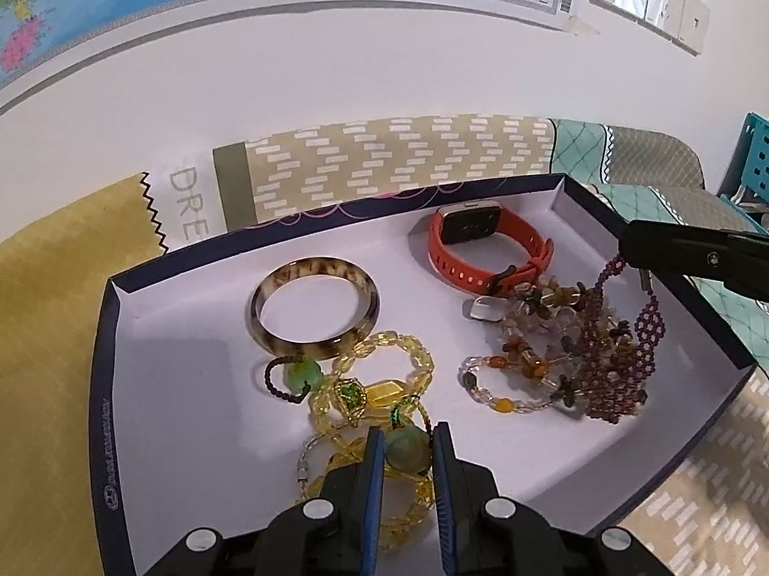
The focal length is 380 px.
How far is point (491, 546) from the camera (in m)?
0.071
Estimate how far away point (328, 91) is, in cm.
22.1
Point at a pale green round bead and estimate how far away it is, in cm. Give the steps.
Pixel: (408, 451)
Edge pixels: (408, 424), (408, 474)
Apparent size = 474 - 424 = 50 px
Physical size ≈ 1.7 cm
Distance = focal length · physical size / apparent size = 380 · 1.7 / 50 = 12.9 cm
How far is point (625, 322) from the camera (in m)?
0.166
